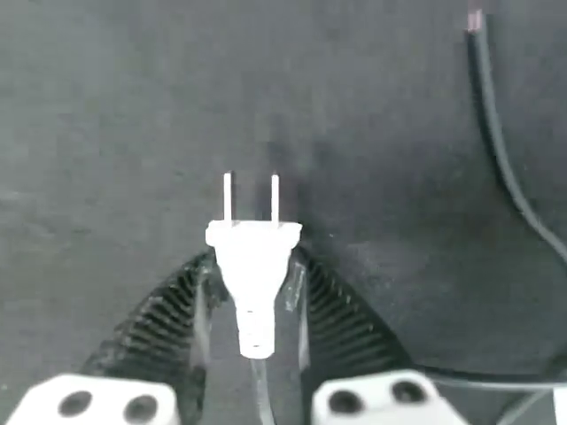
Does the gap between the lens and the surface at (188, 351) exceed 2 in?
yep
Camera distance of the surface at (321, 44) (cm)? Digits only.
10.3
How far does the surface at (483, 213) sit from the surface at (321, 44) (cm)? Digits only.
7.2
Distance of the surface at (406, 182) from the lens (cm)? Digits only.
12.1
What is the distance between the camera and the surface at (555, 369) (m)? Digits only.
0.155
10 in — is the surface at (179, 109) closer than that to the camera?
yep
